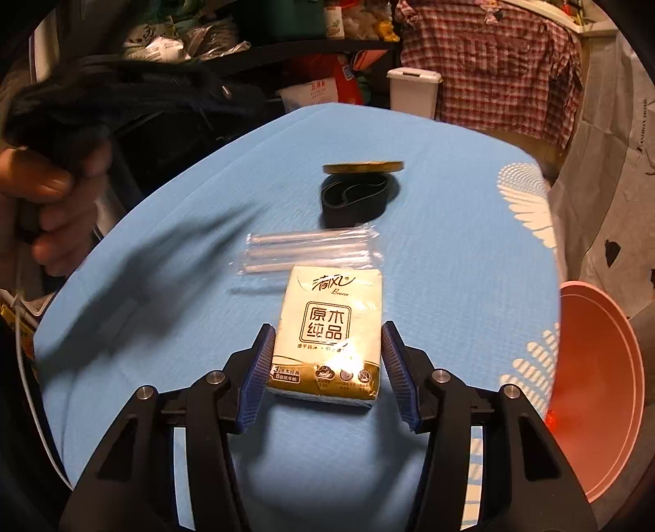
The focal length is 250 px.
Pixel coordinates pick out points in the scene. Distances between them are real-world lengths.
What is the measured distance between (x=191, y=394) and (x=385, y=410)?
0.320ft

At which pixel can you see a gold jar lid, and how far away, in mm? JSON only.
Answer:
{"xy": [362, 167], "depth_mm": 194}

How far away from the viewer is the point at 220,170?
0.294 metres

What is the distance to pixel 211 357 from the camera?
0.141 metres

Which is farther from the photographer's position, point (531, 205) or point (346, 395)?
point (531, 205)

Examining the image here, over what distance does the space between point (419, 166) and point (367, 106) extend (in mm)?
956

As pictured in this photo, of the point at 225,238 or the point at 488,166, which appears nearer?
the point at 225,238

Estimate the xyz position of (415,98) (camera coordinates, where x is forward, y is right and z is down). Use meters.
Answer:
(0.754, 0.334, -0.644)

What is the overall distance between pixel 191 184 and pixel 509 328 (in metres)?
0.366

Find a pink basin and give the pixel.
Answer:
[594, 389]

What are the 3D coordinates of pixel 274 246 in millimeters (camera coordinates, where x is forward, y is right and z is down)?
(197, -42, -17)

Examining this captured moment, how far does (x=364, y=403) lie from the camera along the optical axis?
105 mm

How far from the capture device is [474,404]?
6.4cm

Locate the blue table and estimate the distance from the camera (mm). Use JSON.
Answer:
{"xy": [450, 205], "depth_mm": 215}

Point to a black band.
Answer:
(354,197)

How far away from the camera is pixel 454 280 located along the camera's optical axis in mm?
163

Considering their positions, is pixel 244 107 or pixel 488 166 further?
pixel 488 166

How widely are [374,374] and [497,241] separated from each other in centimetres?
16.4

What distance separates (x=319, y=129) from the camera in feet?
1.149

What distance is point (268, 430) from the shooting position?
11.3 centimetres

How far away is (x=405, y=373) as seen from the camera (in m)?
0.080
